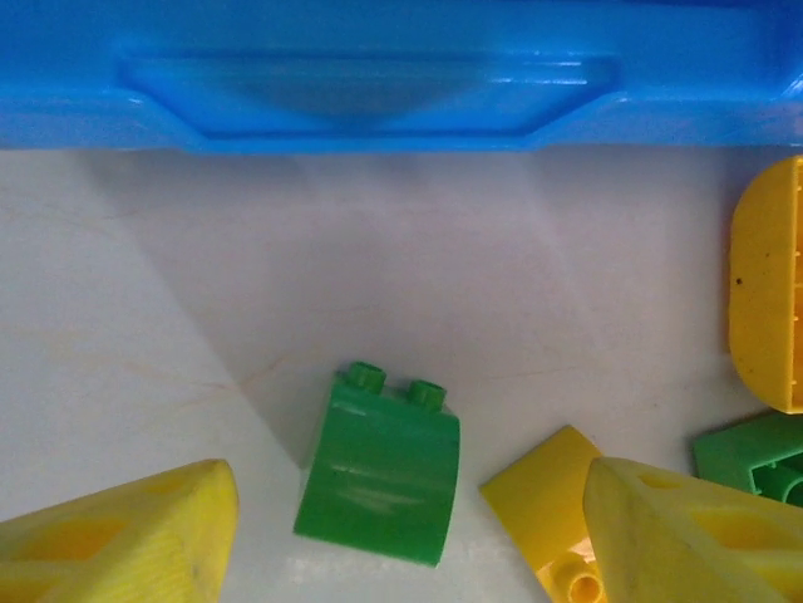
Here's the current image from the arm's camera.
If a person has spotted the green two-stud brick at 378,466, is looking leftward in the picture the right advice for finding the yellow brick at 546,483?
No
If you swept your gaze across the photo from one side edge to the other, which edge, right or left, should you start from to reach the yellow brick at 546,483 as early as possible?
Right
